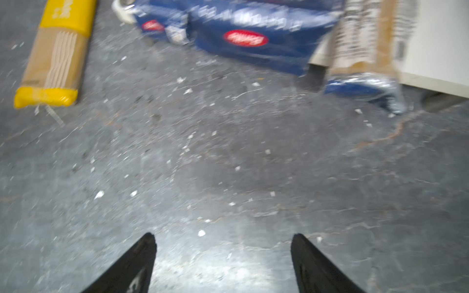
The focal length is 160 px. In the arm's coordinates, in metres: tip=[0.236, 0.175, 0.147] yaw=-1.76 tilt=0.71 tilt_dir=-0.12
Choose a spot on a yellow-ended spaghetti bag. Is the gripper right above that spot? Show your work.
Yellow-ended spaghetti bag: at (51, 80)
Going straight down, the gripper lands at: (228, 209)
Error right in the image ~ -0.268 m
Error up in the image ~ 0.179 m
Image right, in the arm's axes = (cos(yaw), sin(yaw)) = (cos(-1.76), sin(-1.76)) = (-0.188, -0.982)
Image up, in the arm's axes = (-sin(yaw), cos(yaw)) = (0.982, -0.188)
Move = error right * image right + error up * image up = -0.268 * (-0.188, -0.982) + 0.179 * (0.982, -0.188) = (0.226, 0.230) m
Target = tip + move = (0.236, 0.175) + (0.226, 0.230) = (0.462, 0.405) m
Length of the move = sqrt(0.226**2 + 0.230**2) = 0.322 m
Lined up (within 0.02 m)? 0.322 >= 0.02, so no
